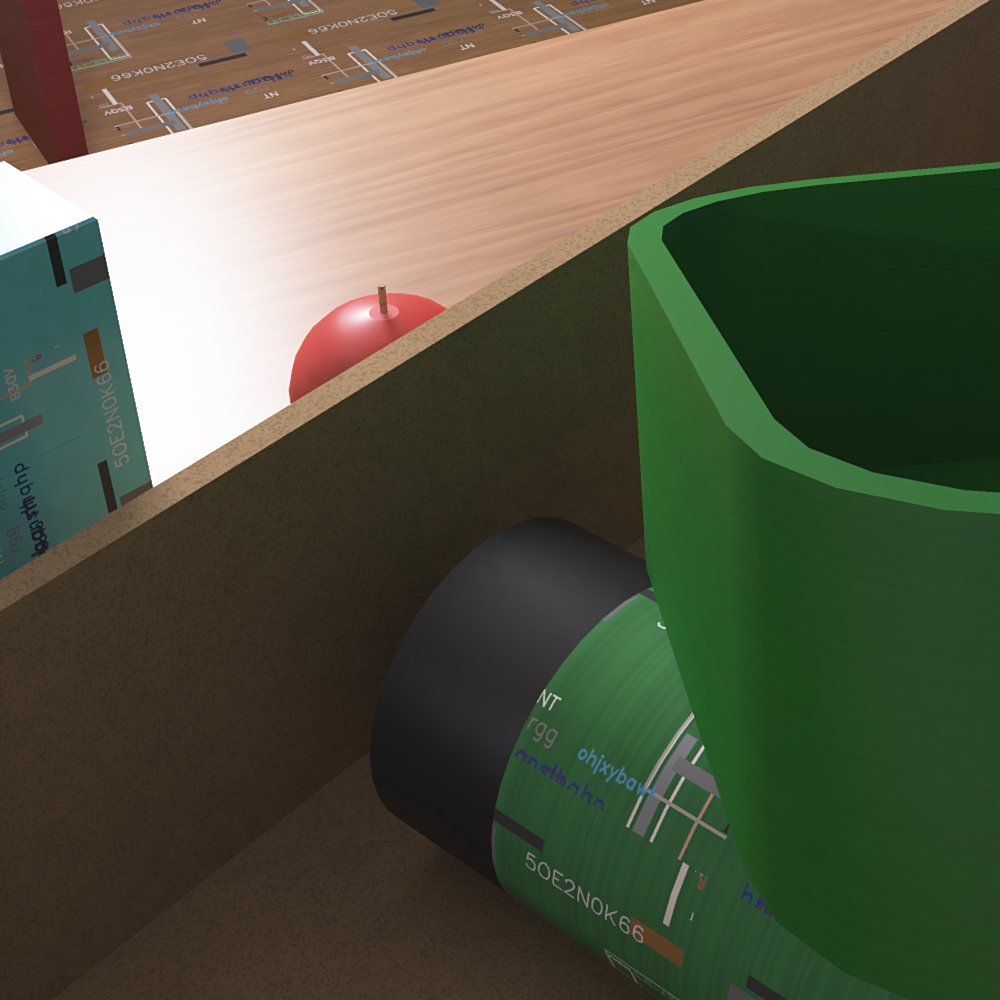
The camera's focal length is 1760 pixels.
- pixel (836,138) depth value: 56cm
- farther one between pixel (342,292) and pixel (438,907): Pixel (342,292)
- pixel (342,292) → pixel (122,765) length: 32cm
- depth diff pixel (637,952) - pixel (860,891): 12cm
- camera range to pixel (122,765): 42cm
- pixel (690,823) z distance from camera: 37cm
